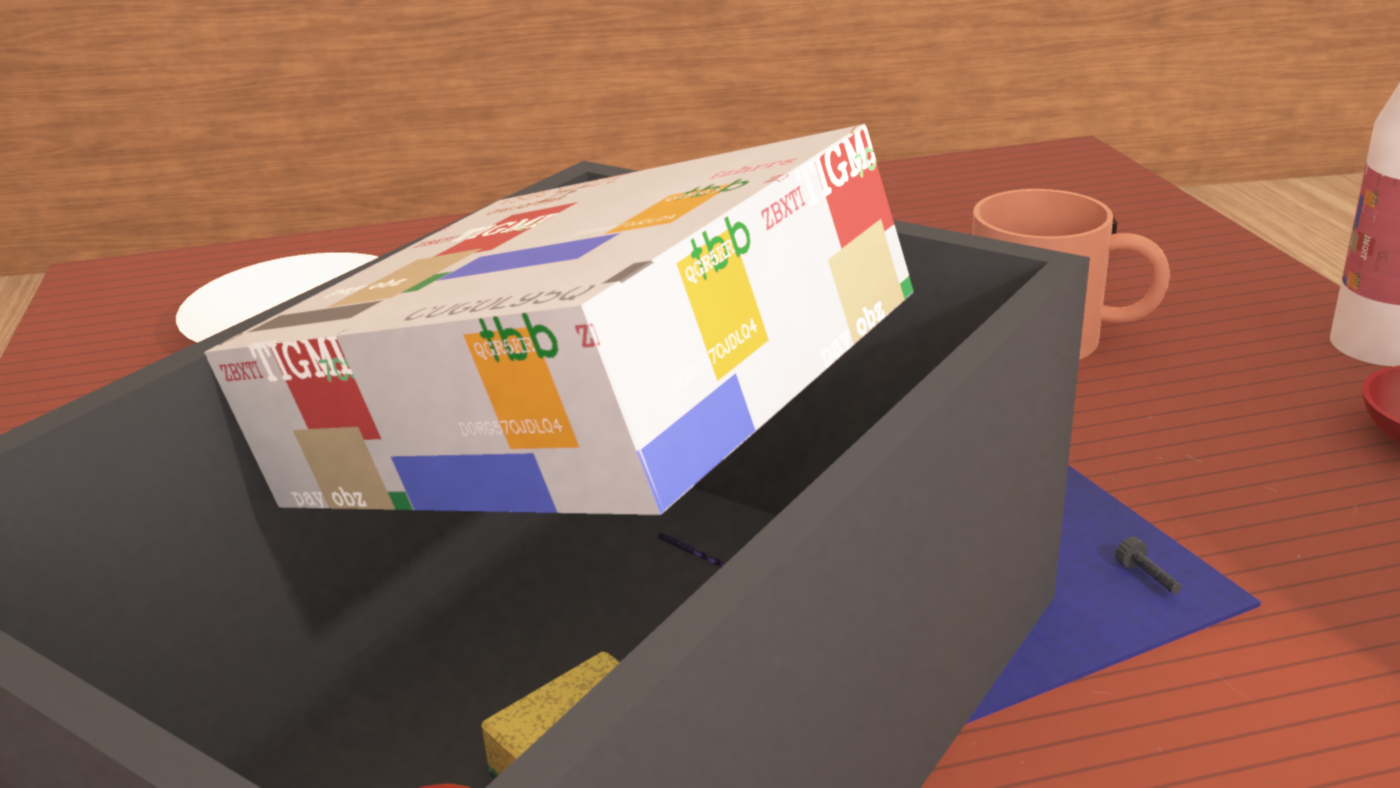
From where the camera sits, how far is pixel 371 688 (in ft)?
1.859

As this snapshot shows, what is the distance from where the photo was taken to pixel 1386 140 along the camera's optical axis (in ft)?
2.428

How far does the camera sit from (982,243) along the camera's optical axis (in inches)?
21.24

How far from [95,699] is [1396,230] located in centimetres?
71.7

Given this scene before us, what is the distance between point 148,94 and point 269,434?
266.1 centimetres

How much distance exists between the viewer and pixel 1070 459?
0.712m

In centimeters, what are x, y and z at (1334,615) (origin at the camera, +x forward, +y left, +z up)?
(58.8, -28.5, -10.0)

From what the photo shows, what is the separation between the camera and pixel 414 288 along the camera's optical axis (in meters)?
0.461

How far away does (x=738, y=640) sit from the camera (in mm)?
344

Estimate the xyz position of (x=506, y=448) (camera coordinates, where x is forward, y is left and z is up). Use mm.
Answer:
(404, 60, -17)

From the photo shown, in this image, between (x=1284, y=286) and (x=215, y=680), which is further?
(x=1284, y=286)

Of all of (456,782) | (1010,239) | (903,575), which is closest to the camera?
(903,575)

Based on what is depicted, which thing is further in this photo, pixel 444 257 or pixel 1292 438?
pixel 1292 438

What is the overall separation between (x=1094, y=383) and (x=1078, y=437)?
6.6 cm

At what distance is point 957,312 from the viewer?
55.4cm

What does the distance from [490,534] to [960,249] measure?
0.884 feet

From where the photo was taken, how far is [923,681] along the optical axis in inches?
18.82
